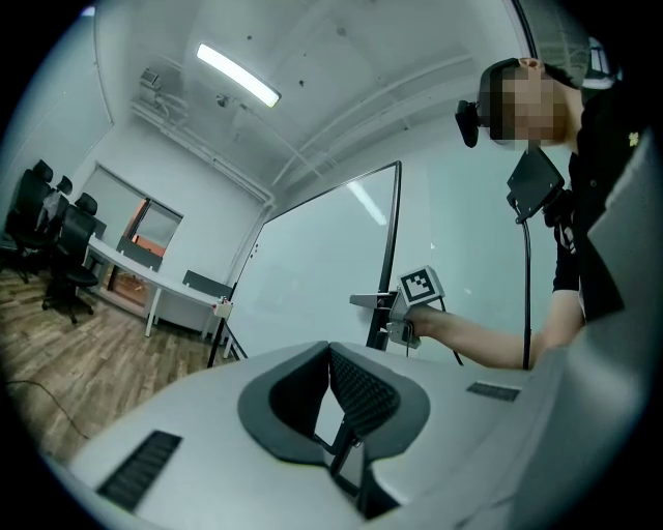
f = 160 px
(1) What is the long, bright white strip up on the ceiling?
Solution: A ceiling light
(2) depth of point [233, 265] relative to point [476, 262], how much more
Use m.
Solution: Just about 1.79 metres.
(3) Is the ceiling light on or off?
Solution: The ceiling light is on.
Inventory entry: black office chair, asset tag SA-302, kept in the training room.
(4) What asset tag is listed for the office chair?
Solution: SA-302
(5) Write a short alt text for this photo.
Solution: A fisheye view of an office-like room with a person in a headset reaching out an arm beside a gripper.
